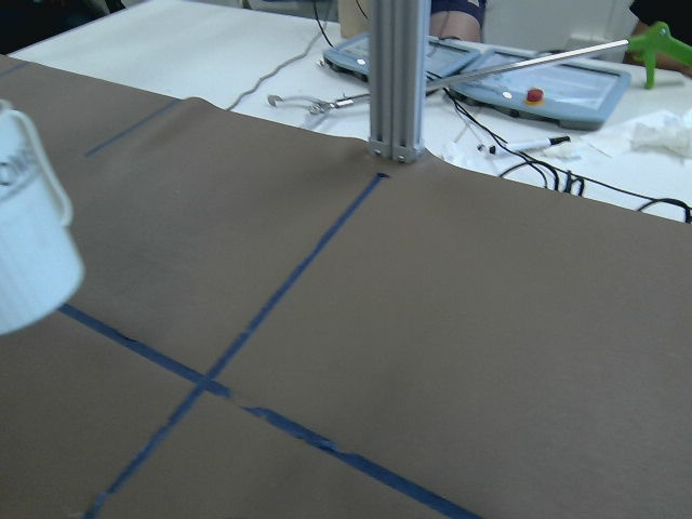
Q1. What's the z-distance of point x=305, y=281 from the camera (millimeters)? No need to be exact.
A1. 500 millimetres

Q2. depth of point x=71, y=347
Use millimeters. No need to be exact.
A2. 450 millimetres

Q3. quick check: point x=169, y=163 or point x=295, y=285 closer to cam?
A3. point x=295, y=285

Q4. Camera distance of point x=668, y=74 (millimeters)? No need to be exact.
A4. 1033 millimetres

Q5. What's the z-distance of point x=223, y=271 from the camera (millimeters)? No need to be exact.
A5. 516 millimetres

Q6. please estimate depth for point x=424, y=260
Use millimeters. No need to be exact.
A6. 517 millimetres

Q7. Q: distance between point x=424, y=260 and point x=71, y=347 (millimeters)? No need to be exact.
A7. 344 millimetres

